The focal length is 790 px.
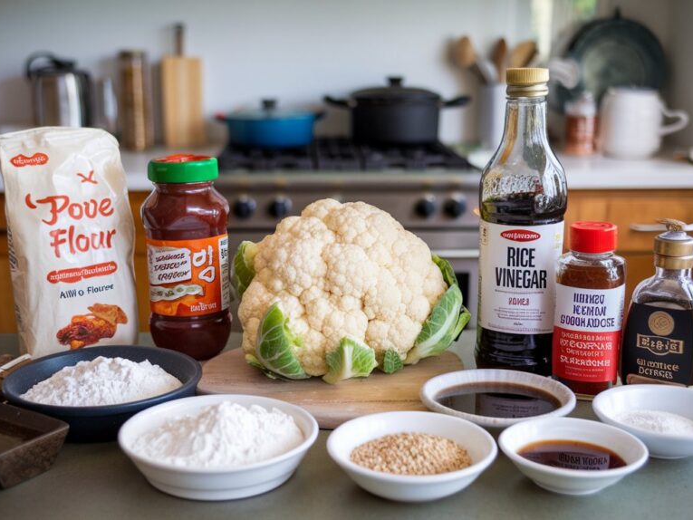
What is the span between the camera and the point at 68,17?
9.05 feet

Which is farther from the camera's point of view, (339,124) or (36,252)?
(339,124)

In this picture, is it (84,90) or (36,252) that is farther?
(84,90)

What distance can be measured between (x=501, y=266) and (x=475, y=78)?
6.61ft

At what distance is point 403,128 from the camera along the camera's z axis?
255 cm

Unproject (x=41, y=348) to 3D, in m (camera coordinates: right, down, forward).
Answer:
(-0.42, 0.12, 1.08)

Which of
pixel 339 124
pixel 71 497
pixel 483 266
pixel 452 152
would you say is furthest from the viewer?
pixel 339 124

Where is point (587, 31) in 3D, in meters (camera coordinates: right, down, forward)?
(0.85, -0.80, 2.78)

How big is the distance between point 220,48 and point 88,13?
47 cm

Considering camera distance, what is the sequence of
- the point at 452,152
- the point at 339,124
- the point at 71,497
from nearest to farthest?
the point at 71,497, the point at 452,152, the point at 339,124

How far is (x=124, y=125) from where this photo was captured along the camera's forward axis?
2.75m

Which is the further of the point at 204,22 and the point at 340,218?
the point at 204,22

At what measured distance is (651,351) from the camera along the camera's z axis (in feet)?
3.09

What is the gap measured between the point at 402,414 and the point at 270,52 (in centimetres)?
220

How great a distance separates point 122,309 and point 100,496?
0.40 m

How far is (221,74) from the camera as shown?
111 inches

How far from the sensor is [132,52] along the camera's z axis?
2.72 meters

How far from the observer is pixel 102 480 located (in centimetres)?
79

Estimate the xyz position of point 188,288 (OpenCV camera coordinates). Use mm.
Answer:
(-208, 38, 1042)

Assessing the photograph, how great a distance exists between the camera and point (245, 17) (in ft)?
9.15

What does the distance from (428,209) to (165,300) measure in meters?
1.25

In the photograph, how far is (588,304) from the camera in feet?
3.03

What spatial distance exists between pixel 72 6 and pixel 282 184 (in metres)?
1.16
